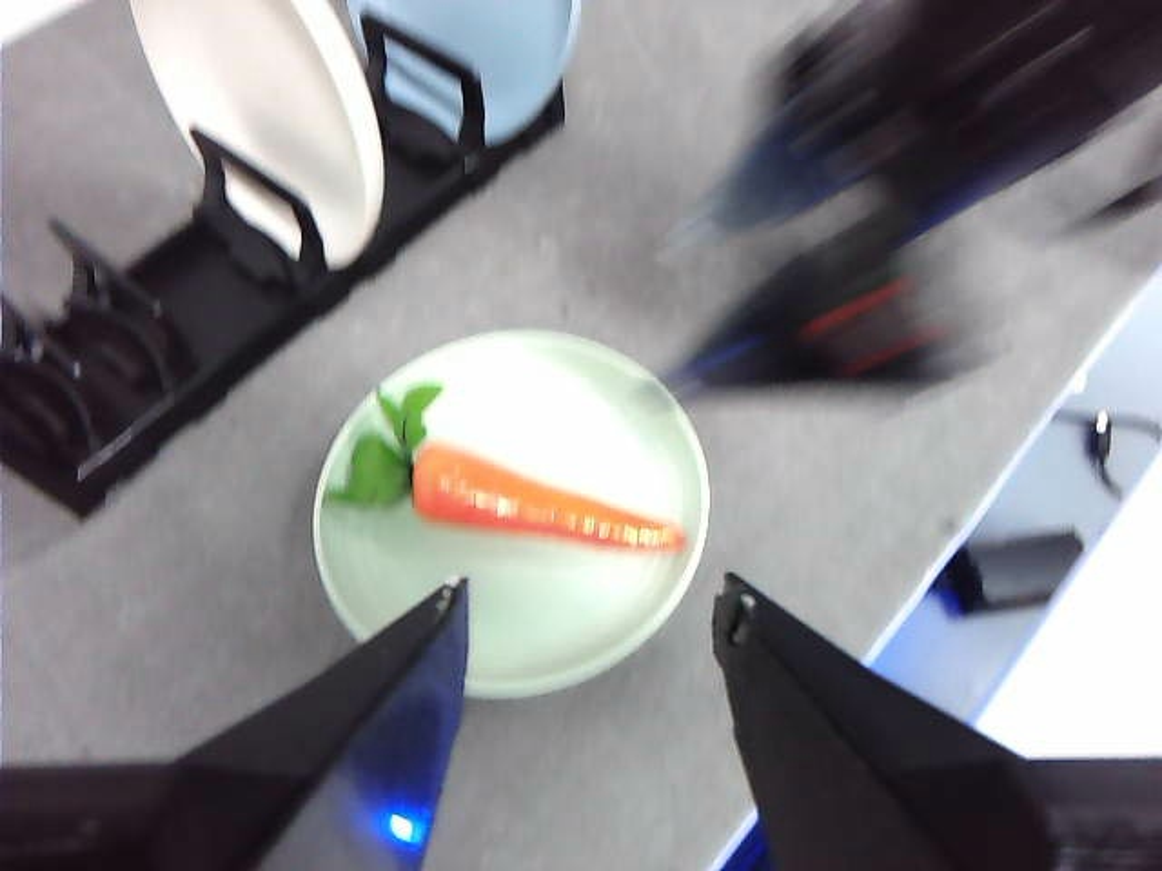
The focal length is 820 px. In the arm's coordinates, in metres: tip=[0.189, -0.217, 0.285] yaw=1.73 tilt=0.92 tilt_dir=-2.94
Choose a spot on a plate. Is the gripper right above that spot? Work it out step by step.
Plate: at (601, 418)
Going straight down, the gripper lands at: (627, 833)
Offset right in the picture ≈ -0.009 m
Offset up in the picture ≈ 0.210 m
Picture right, in the arm's axes = (cos(yaw), sin(yaw)) = (cos(1.73), sin(1.73)) = (-0.159, 0.987)
Picture up, in the arm's axes = (-sin(yaw), cos(yaw)) = (-0.987, -0.159)
Move = offset right * picture right + offset up * picture up = -0.009 * (-0.159, 0.987) + 0.210 * (-0.987, -0.159) = (-0.206, -0.042) m
Target = tip + move = (0.189, -0.217) + (-0.206, -0.042) = (-0.017, -0.259) m
Distance to move = sqrt((-0.206)^2 + (-0.042)^2) = 0.210 m
Lined up (within 0.02 m)? 0.210 >= 0.02, so no
